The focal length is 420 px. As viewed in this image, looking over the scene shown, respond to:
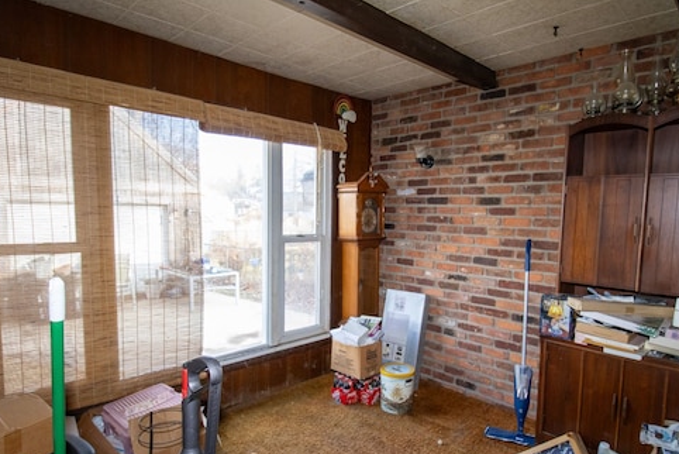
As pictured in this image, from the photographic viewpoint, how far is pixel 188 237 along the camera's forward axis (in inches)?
103

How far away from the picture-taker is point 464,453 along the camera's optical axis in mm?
2392

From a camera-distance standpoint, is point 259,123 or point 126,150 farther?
point 259,123

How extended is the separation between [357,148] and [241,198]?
1.22 metres

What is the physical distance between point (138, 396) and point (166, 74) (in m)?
1.88

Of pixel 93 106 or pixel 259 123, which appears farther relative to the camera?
pixel 259 123

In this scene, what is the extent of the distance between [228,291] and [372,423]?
139 cm

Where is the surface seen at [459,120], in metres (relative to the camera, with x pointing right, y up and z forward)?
(0.93, 0.81, 3.29)

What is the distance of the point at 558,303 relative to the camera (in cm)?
235

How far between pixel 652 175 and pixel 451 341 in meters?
1.82

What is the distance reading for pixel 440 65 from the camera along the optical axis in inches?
103

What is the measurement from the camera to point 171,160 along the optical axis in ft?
8.37

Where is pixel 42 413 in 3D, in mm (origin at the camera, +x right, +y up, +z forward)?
(-1094, -692, 1540)

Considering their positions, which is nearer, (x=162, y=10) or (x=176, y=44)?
(x=162, y=10)

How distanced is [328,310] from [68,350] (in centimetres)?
195

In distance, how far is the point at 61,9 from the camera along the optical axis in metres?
2.27

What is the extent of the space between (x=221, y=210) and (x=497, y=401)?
8.04 feet

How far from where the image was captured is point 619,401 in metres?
2.09

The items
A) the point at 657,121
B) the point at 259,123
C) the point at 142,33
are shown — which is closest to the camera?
the point at 657,121

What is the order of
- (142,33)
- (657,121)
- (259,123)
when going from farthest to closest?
(259,123) → (142,33) → (657,121)

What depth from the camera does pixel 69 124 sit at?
2.23 meters

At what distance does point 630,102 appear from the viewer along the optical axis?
2.28 meters

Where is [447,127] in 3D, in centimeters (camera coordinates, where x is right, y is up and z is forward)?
(86, 78, 337)
